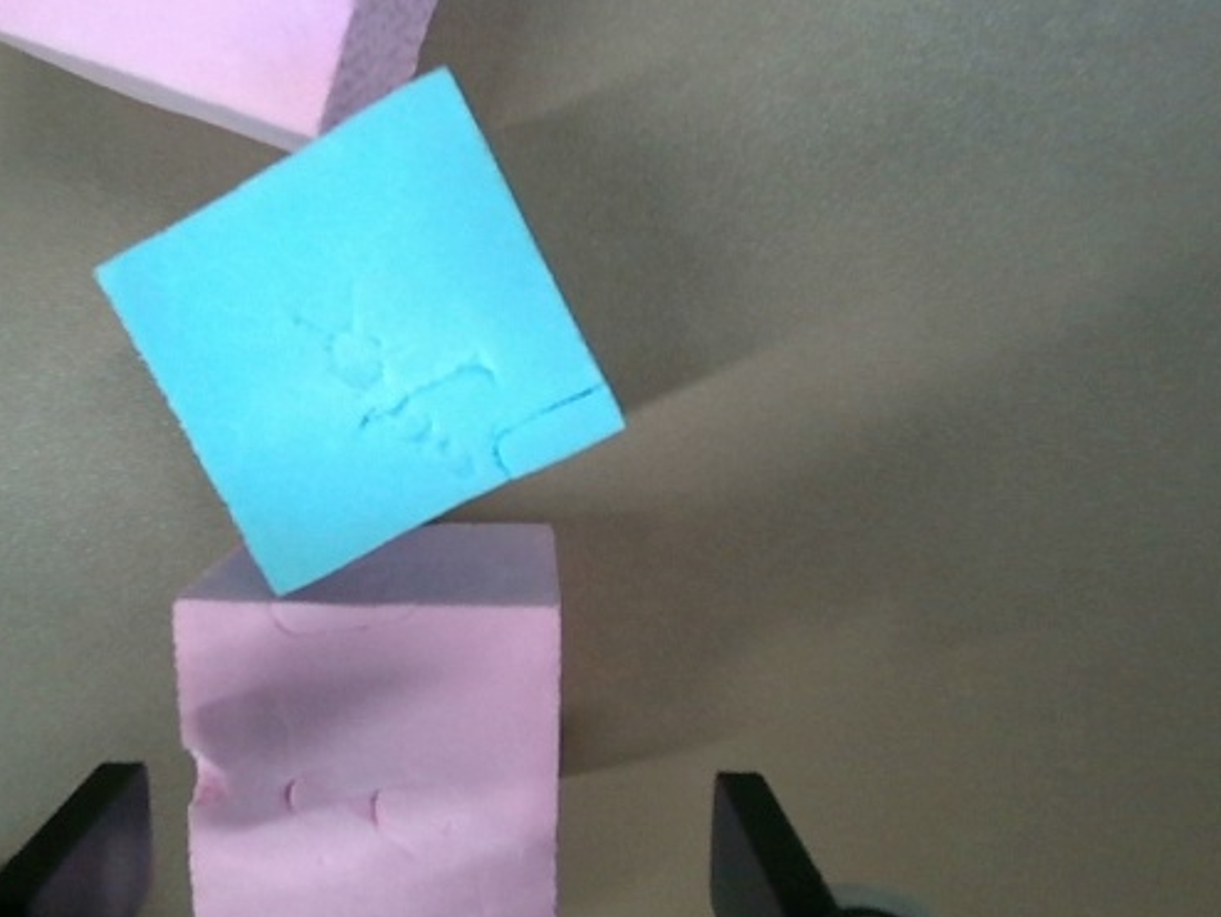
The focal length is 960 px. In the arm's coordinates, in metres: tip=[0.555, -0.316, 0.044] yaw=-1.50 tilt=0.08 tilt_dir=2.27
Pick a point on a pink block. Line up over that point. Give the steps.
Pink block: at (381, 760)
Going straight down, the gripper lands at: (432, 822)
Offset right in the image ≈ -0.007 m
Offset up in the image ≈ 0.015 m
Image right, in the arm's axes = (cos(yaw), sin(yaw)) = (cos(-1.50), sin(-1.50)) = (0.071, -0.997)
Image up, in the arm's axes = (-sin(yaw), cos(yaw)) = (0.997, 0.071)
Move = offset right * image right + offset up * image up = -0.007 * (0.071, -0.997) + 0.015 * (0.997, 0.071) = (0.014, 0.008) m
New position = tip + move = (0.555, -0.316) + (0.014, 0.008) = (0.569, -0.308) m
Length of the move = sqrt(0.014^2 + 0.008^2) = 0.016 m
Lined up before moving (within 0.02 m)? 0.016 < 0.02, so yes
